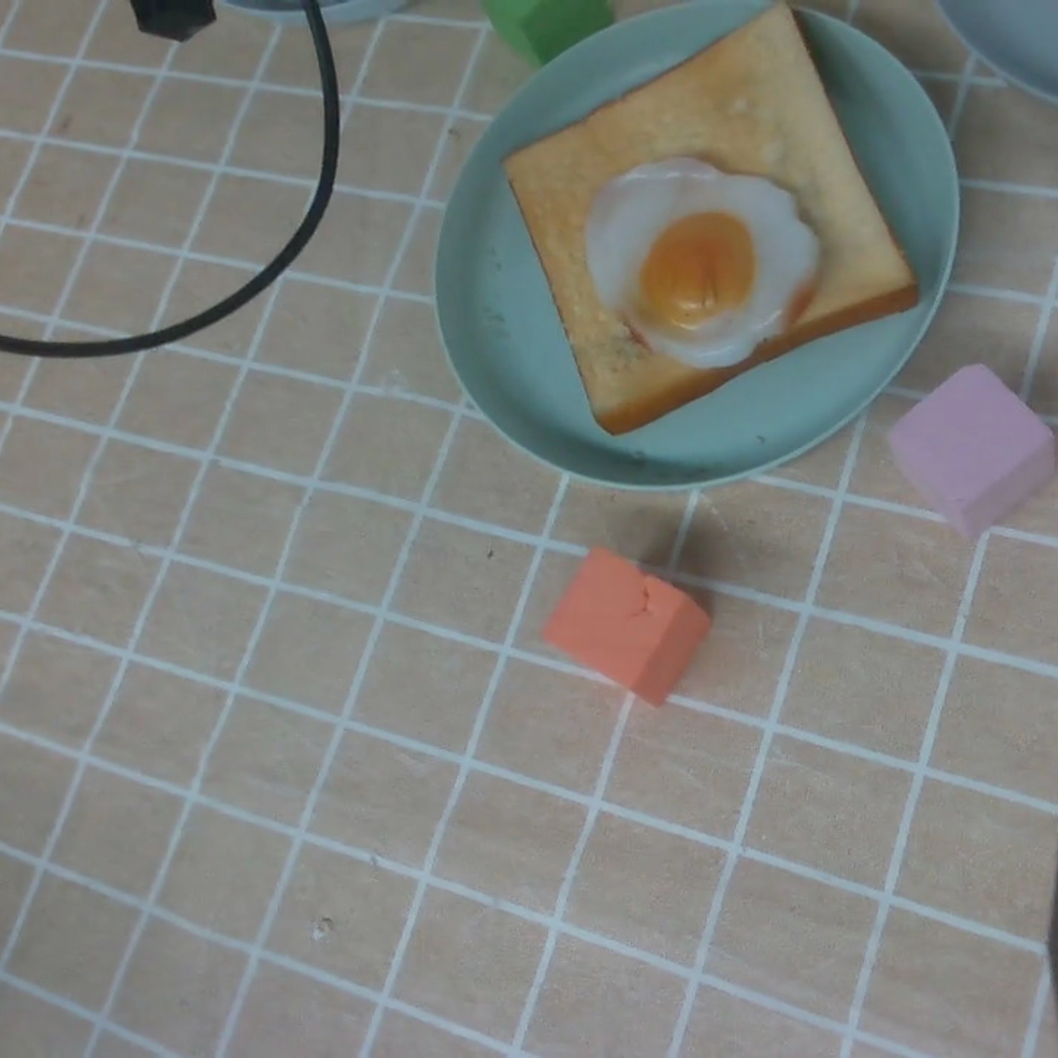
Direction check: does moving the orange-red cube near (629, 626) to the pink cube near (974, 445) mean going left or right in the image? right
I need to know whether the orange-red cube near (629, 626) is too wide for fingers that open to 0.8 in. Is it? yes
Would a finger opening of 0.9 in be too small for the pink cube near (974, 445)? yes
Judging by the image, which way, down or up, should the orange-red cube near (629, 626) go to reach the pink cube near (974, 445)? up
